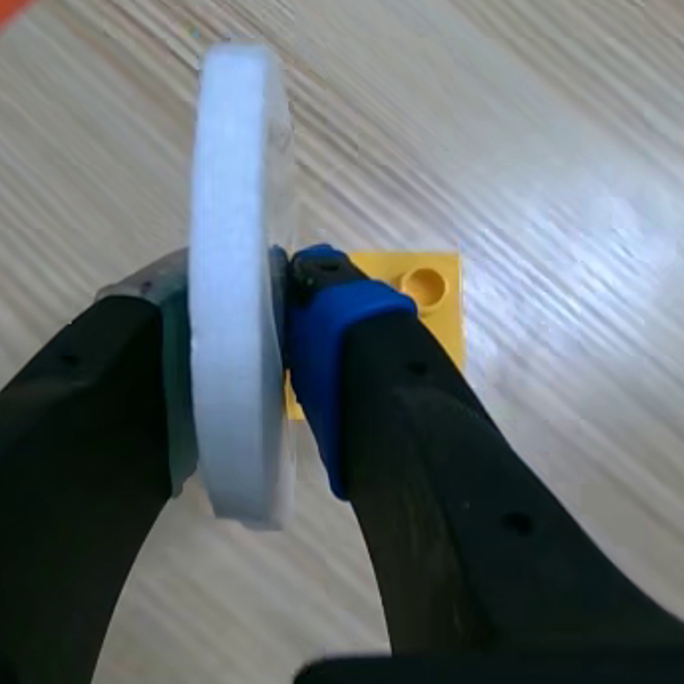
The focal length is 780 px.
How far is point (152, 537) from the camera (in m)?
0.198
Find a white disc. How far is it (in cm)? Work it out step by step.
Position in the image: (243, 156)
Edges: (241, 46), (241, 519)
Size in the image = 519 - 46 = 473 px
True size ≈ 6.0 cm
Distance from the camera = focal length * true size / size in the image = 780 * 6.0 / 473 = 9.9 cm
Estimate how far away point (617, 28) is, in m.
0.256
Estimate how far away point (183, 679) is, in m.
0.192
